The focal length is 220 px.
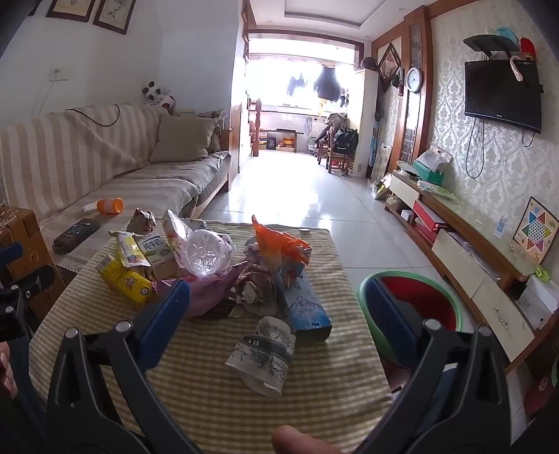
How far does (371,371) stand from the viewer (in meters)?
0.21

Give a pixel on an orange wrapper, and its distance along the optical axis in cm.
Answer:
(280,244), 31.8 cm

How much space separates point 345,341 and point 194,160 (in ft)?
5.00

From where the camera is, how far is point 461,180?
49.62 inches

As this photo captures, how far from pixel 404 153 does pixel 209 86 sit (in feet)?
7.25

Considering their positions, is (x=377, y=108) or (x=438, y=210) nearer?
(x=438, y=210)

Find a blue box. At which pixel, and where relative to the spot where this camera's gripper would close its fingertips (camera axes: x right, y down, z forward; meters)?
[307, 307], offset (0.040, 0.084, 0.145)

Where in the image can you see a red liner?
(419, 307)

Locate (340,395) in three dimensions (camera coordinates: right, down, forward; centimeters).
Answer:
(7.4, 20.9, 18.3)

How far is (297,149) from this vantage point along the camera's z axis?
460.9cm

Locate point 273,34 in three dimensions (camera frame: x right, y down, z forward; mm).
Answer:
(-83, -3254, 2757)

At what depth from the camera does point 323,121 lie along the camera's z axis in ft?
14.13

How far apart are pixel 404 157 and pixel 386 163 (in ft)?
1.45

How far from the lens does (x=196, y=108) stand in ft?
5.93

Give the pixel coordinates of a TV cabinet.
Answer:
(468, 244)

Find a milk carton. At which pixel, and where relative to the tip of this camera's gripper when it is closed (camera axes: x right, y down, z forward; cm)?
(155, 253), offset (-22.1, 2.5, 21.0)

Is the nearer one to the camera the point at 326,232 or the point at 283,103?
the point at 326,232

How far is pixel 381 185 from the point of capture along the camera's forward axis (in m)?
2.25

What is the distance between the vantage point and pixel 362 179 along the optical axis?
2981 millimetres

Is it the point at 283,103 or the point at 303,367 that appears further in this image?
the point at 283,103

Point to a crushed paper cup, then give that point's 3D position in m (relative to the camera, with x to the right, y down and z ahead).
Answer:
[266, 353], at (-0.014, 0.158, 0.217)

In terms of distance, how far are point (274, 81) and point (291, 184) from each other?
262.3 cm

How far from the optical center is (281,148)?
4560 mm
